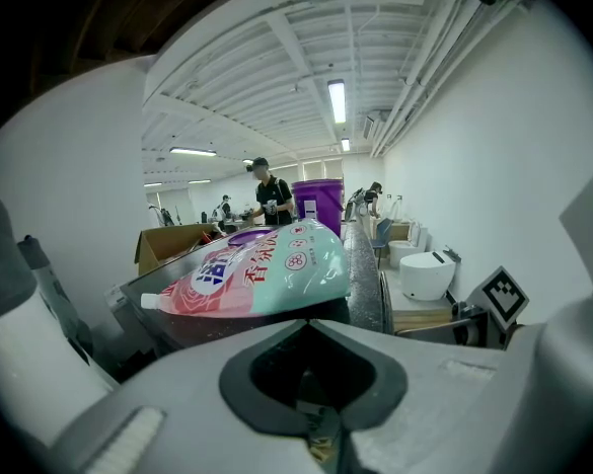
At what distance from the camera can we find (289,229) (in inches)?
8.51

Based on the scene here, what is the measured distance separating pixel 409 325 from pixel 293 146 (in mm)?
5008

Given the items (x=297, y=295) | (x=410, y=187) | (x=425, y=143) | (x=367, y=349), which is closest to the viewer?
(x=367, y=349)

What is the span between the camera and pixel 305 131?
335.2cm

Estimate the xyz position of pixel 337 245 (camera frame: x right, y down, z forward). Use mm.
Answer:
(44, 9, 161)

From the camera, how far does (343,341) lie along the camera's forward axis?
6.7 centimetres

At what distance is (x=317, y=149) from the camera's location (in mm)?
4225

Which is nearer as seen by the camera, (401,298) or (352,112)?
(401,298)

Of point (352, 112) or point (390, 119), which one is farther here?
point (352, 112)

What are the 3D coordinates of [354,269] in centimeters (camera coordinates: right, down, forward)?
(9.5, 5.4, 23.7)

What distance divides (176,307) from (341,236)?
1.339 ft

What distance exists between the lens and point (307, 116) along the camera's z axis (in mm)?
2653

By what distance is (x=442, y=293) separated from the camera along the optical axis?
4.121 feet

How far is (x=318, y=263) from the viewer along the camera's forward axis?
14.8 cm

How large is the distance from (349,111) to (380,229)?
2277 mm

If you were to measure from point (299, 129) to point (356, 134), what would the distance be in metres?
1.444

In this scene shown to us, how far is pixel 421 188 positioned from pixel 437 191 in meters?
0.567

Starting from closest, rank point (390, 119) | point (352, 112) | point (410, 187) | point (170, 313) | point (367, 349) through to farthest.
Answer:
point (367, 349), point (170, 313), point (390, 119), point (352, 112), point (410, 187)

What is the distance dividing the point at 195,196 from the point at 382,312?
5878 millimetres

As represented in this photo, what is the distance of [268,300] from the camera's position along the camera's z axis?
13.8 centimetres

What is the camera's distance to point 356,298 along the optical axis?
0.171 metres

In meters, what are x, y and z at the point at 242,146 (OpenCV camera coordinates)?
(-1.493, -2.505, 3.794)

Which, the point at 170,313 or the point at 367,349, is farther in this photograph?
the point at 170,313
